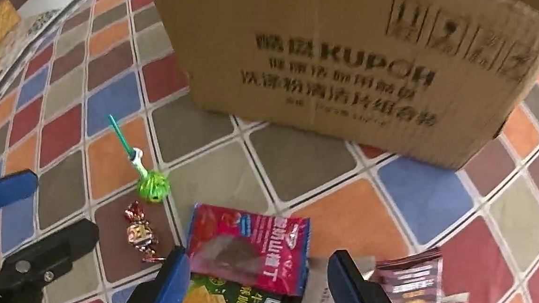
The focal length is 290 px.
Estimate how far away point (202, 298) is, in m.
0.17
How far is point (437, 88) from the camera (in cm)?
13.3
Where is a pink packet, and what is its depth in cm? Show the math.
Location: (250, 249)
Opposite edges: (187, 241), (306, 258)
Size in pixels = √((306 − 187)² + (258 − 241)²) = 120 px
Real size ≈ 7.8 cm
Distance = focal length × real size ÷ size in pixels = 290 × 7.8 ÷ 120 = 18.9 cm
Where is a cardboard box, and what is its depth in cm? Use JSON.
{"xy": [381, 28], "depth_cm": 11.7}
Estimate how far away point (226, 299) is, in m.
0.17
